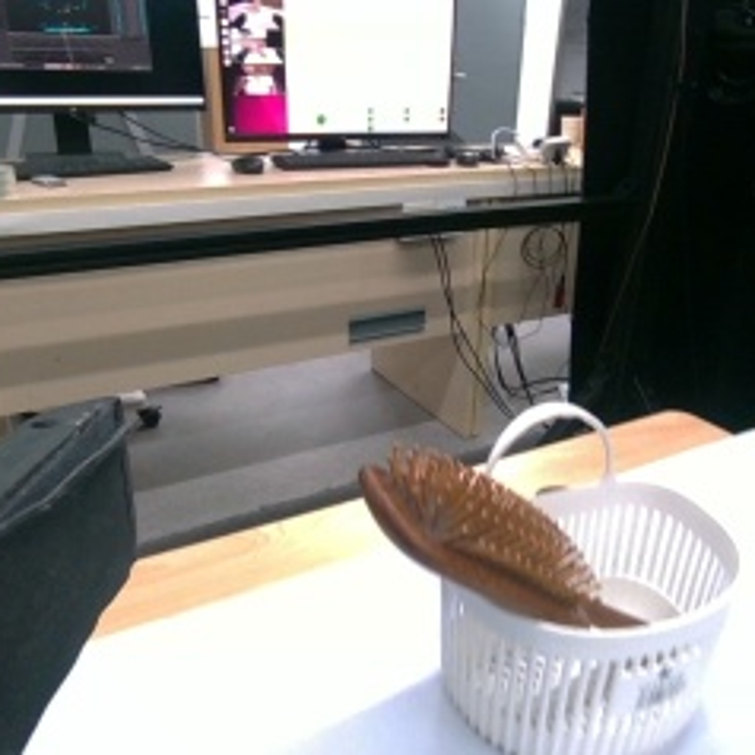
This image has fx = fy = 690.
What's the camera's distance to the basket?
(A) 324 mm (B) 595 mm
A
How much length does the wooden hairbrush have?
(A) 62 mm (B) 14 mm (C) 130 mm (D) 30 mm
C
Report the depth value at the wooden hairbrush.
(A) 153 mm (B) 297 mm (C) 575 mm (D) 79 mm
B
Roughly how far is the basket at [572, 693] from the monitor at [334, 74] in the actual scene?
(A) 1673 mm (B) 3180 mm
A
